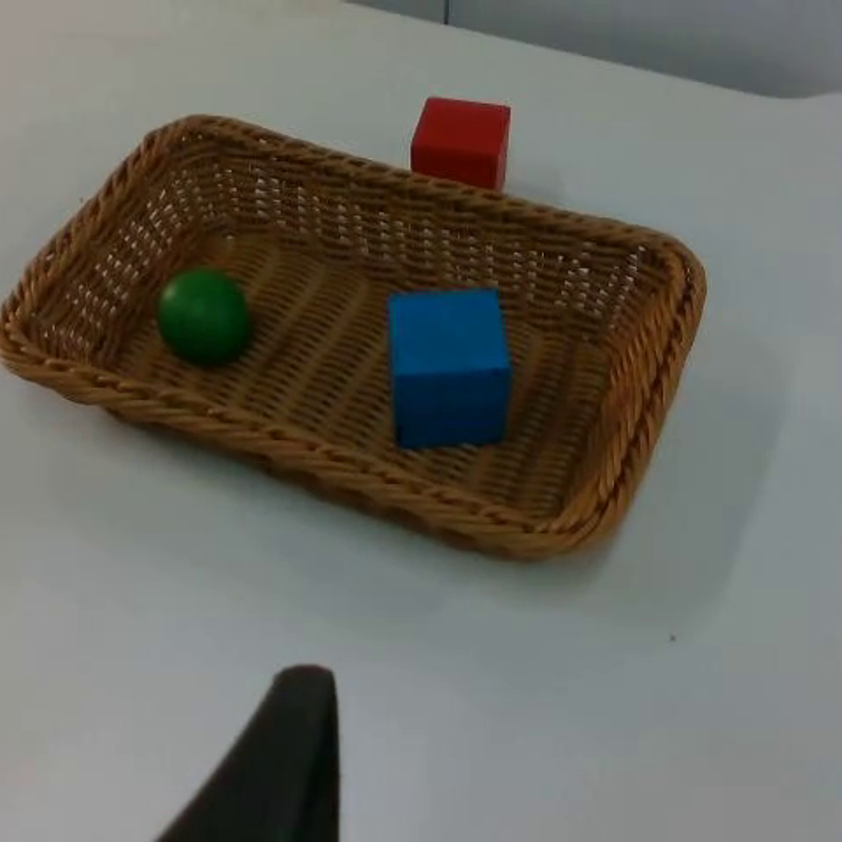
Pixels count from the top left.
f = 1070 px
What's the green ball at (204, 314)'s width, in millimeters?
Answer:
44 mm
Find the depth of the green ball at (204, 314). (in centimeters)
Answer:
51.5 cm
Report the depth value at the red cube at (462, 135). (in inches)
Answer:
23.3 in
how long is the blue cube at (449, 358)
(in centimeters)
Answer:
7.0 cm
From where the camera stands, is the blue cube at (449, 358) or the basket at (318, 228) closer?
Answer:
the blue cube
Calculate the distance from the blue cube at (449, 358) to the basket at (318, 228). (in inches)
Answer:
6.2 in
